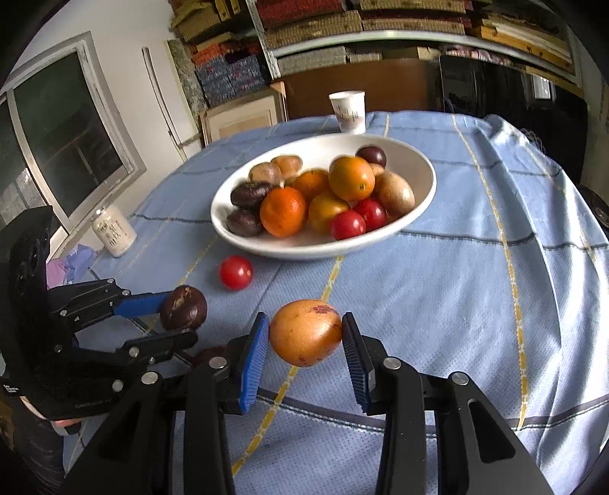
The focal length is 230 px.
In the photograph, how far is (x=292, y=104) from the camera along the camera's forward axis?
1.140 metres

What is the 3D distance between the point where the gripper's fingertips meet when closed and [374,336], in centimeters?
5.2

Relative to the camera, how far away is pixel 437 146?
1.050ft

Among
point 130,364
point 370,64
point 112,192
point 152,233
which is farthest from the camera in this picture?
point 112,192

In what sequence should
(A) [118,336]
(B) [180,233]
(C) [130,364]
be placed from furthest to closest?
(B) [180,233]
(A) [118,336]
(C) [130,364]

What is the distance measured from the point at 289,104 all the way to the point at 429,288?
4.473 ft

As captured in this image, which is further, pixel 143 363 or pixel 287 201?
pixel 287 201

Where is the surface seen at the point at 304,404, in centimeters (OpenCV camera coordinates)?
(-0.1, 9.1, 12.8)

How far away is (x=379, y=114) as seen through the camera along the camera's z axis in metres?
0.461

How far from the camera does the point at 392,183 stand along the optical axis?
176 mm

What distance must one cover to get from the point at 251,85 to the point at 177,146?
63.4cm

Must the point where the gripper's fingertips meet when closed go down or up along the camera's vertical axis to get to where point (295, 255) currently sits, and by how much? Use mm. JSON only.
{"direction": "up", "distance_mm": 40}

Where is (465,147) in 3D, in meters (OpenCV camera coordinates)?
(0.276, -0.195, 0.303)

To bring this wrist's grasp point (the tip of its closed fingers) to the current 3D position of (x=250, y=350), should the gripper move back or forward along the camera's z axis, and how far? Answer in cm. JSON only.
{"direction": "back", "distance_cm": 4.1}

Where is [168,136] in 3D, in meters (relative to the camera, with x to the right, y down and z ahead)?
(-0.905, -0.813, 1.191)

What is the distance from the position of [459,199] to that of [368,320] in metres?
0.182

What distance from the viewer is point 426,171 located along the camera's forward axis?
0.215 meters

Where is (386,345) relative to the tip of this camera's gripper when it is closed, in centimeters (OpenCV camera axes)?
(5.2, 2.0, 1.4)

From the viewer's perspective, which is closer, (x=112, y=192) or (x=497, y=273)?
(x=497, y=273)

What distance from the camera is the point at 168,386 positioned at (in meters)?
0.066

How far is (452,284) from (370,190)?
0.099 meters

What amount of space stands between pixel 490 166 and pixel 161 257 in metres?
0.491

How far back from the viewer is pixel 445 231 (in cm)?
19.5

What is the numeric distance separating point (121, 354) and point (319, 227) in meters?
0.179

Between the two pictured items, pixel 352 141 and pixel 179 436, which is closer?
pixel 179 436

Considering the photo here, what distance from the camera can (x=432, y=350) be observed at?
0.130m

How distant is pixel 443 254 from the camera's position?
179 mm
